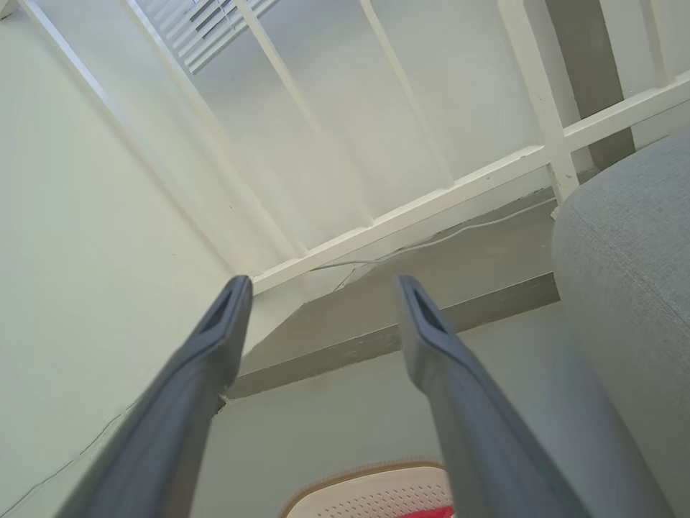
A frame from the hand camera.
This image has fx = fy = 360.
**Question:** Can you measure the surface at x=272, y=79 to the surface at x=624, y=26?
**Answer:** 76.3 cm

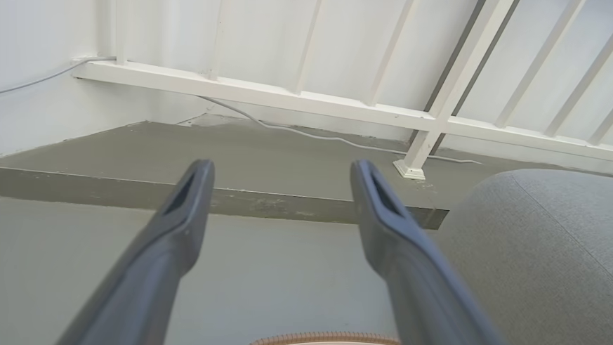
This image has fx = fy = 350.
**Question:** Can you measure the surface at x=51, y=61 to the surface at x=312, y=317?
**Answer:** 66.6 cm

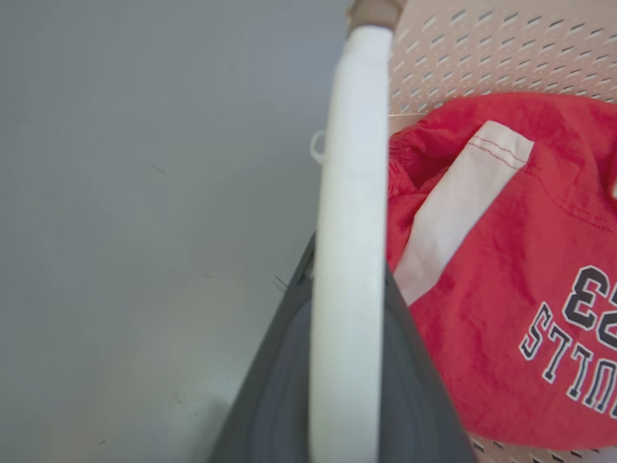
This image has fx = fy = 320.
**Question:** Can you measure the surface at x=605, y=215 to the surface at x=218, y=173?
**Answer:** 22.5 cm

